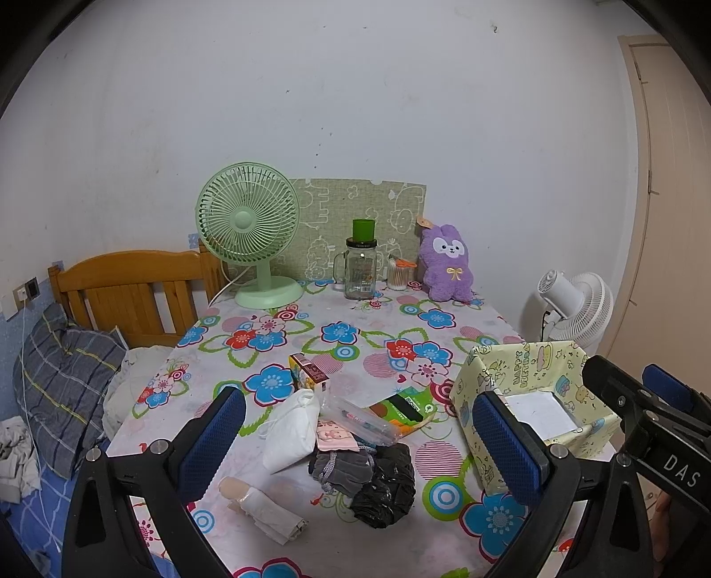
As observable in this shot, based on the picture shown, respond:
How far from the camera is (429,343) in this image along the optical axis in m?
0.49

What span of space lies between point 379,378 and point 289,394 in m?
0.13

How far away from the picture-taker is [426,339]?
503mm

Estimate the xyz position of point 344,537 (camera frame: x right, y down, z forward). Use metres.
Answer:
(-0.013, 0.208, 0.187)

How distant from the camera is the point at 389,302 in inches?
25.55

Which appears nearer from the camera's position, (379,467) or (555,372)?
(379,467)

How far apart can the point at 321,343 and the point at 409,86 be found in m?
0.70

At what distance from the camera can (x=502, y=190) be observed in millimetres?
690

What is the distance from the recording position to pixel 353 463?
9.34 inches

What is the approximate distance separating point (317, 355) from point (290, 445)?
221mm

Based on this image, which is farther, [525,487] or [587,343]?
[587,343]

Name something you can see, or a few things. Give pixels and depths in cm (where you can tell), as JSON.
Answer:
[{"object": "green fan", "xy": [249, 231], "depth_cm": 47.8}, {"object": "clear packet", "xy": [360, 420]}, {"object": "beige-and-white roll", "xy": [262, 507], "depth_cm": 19.2}, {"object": "flowered tablecloth", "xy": [276, 338], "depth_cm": 49.0}, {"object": "crumpled black bag", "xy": [385, 487], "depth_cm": 21.1}, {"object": "grey cloth", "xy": [342, 467], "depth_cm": 23.2}]

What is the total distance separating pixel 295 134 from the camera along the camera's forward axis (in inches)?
23.16

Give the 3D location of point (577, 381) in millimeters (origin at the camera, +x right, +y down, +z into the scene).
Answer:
(314, 101, 291)

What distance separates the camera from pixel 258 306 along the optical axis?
1.957ft

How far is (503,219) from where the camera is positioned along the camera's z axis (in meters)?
0.73

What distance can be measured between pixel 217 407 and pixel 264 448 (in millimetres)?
213

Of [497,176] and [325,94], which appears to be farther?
[497,176]
